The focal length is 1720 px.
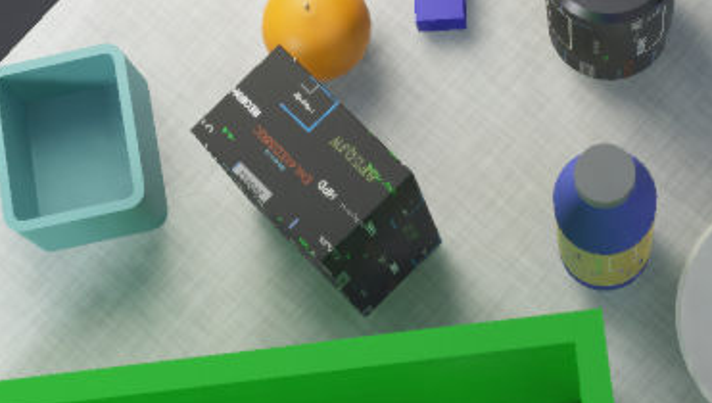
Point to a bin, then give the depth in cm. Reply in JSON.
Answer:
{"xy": [75, 148], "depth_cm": 106.0}

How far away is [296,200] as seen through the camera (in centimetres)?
86.5

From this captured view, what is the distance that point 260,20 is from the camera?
3.499 ft

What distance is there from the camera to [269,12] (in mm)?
1012

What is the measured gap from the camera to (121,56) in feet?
3.323

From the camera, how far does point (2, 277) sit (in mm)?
1050

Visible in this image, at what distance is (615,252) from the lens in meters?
0.894

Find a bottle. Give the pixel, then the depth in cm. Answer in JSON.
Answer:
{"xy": [605, 217], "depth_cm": 86.1}

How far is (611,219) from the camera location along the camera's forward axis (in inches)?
33.96

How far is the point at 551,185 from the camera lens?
1.016 meters
